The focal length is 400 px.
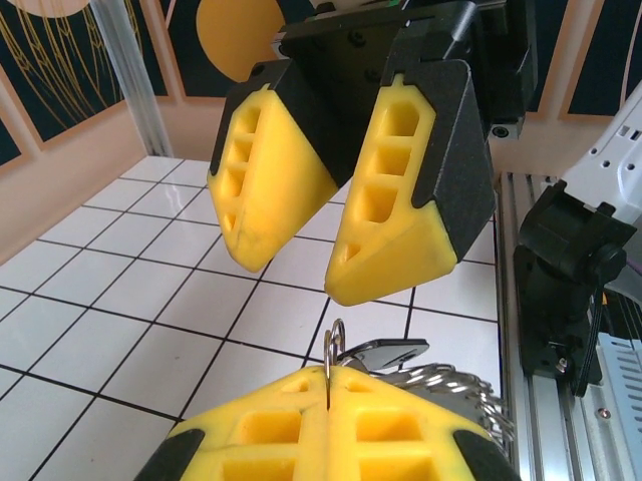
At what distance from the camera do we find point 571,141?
2.113 ft

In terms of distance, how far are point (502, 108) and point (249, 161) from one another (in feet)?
0.290

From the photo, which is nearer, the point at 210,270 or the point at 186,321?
the point at 186,321

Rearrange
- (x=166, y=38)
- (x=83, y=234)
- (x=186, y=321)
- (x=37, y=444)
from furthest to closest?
(x=166, y=38) > (x=83, y=234) > (x=186, y=321) > (x=37, y=444)

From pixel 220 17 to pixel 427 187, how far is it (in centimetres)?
74.1

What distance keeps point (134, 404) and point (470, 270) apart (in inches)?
16.80

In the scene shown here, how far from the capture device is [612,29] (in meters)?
0.541

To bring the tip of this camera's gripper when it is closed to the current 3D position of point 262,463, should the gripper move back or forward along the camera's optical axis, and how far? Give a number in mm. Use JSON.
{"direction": "back", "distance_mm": 34}

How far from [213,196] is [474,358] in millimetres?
368

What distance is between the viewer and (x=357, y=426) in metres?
0.070

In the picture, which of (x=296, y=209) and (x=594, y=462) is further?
(x=594, y=462)

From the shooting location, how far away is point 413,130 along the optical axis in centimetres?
11.2

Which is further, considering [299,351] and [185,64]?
[185,64]

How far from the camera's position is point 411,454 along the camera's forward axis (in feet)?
0.193

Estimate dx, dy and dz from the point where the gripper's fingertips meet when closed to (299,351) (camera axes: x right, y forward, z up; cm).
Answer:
(-2.3, 34.7, -8.6)

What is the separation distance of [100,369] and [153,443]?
0.399 feet

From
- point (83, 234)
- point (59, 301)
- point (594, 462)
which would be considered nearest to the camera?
point (594, 462)

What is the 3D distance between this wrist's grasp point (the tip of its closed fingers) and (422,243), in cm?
4.5

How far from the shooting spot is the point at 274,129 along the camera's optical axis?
141 mm

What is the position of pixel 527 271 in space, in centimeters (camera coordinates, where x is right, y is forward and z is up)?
(25.7, 48.7, -3.5)

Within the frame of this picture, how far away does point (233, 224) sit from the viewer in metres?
0.141

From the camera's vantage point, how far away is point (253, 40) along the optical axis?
70.6cm

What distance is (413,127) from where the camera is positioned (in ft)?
0.364

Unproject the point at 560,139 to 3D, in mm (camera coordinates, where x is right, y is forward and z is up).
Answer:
(397, 647, 169)

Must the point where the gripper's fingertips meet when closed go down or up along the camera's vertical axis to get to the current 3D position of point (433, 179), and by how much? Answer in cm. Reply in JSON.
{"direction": "up", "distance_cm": 5.0}

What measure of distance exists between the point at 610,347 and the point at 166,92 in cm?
86.5

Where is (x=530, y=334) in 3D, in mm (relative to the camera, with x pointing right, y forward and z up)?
(227, 424, -99)
